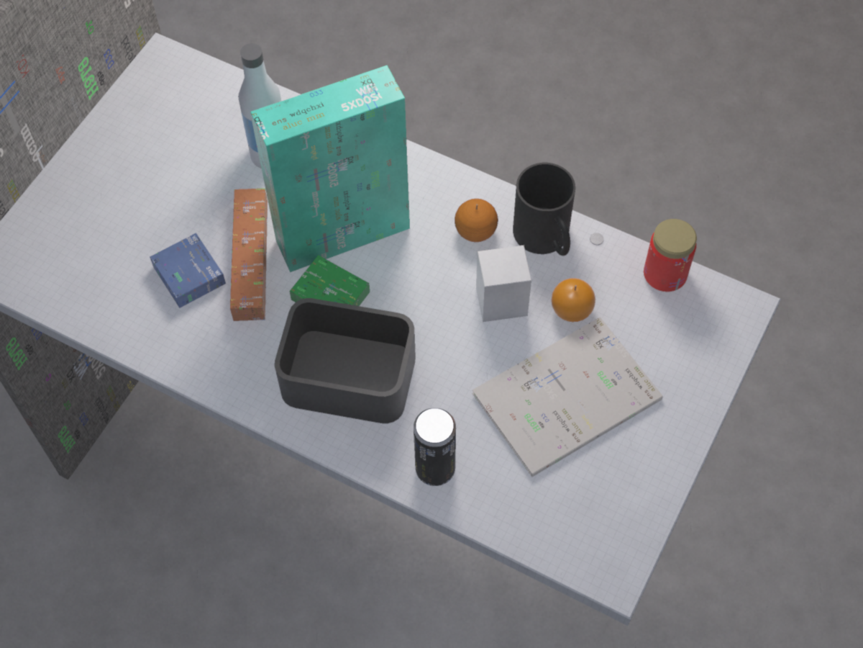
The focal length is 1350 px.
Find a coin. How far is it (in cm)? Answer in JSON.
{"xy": [596, 238], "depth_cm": 195.8}
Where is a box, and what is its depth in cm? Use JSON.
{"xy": [503, 283], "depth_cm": 181.2}
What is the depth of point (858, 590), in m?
2.432
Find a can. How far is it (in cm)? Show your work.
Pixel: (434, 446)
Opposite edges: (414, 446), (455, 446)
Size in the image = 455 − 414 = 41 px
Actual size ≈ 5.1 cm
Distance = focal length × actual size / size in the image = 1350 × 5.1 / 41 = 167.9 cm
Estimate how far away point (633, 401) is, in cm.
181.9
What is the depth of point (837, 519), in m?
2.498
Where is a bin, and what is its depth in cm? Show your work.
Pixel: (346, 360)
Opposite edges: (278, 348), (412, 372)
Size in the image = √((412 − 278)² + (372 − 348)²) = 136 px
Actual size ≈ 18.0 cm
Distance = focal length × actual size / size in the image = 1350 × 18.0 / 136 = 178.7 cm
